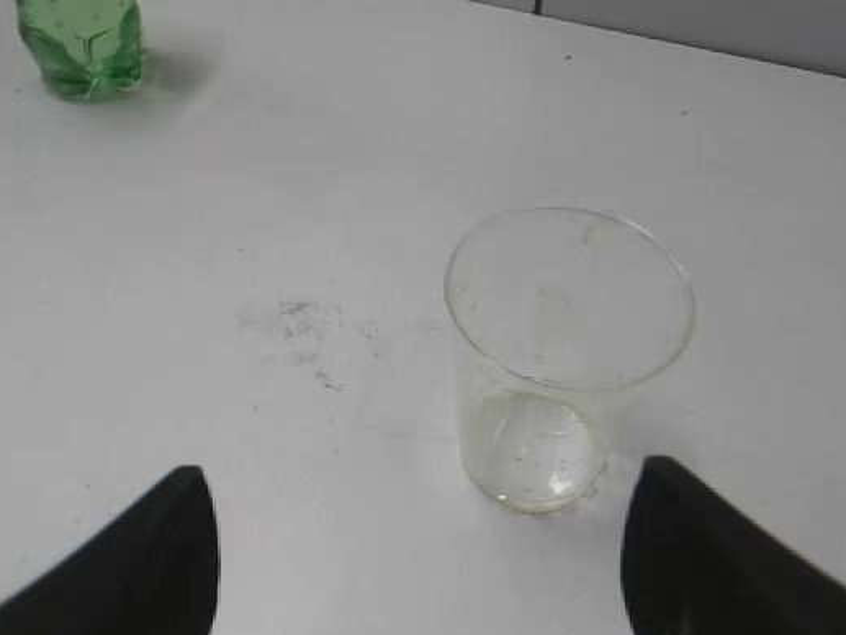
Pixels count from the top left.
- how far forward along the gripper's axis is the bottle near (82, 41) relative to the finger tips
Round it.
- About 34 cm.
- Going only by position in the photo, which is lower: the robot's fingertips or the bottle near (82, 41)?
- In the photo, the robot's fingertips appear lower than the bottle near (82, 41).
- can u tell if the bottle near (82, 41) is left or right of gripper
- My answer: left.
